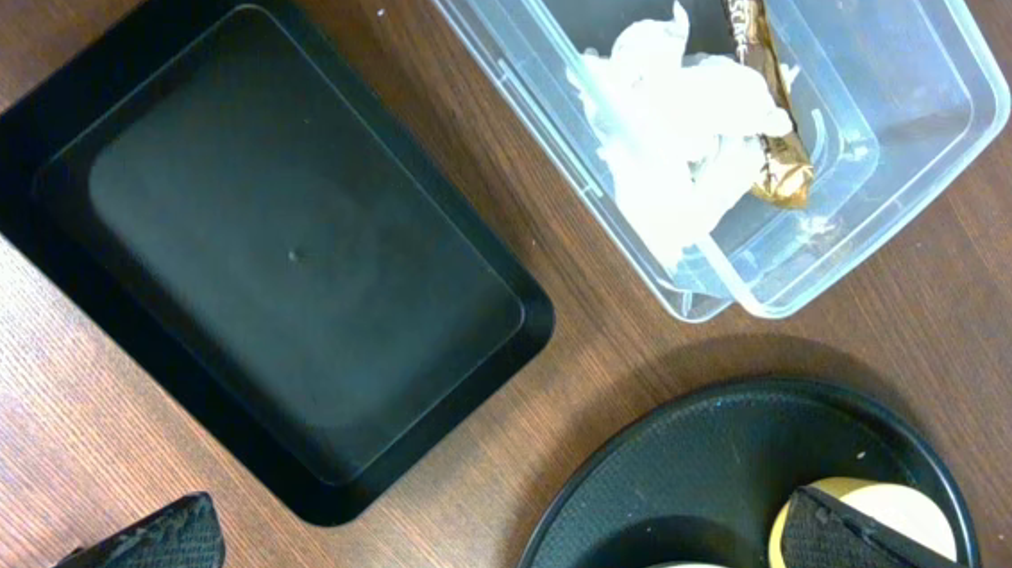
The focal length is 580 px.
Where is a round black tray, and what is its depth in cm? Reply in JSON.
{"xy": [674, 497], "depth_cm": 39.8}
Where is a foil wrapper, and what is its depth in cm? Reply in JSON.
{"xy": [782, 188], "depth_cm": 36.7}
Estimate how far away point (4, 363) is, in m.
0.324
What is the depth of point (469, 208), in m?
0.349
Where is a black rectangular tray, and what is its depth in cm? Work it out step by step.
Pixel: (202, 175)
Edges: (85, 52), (437, 442)
Span in the image = √((437 − 85)² + (442 − 52)²) = 525 px
Real span ≈ 28.1 cm
Distance = focal length × real span / span in the image = 580 × 28.1 / 525 = 31.0 cm
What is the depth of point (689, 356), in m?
0.396
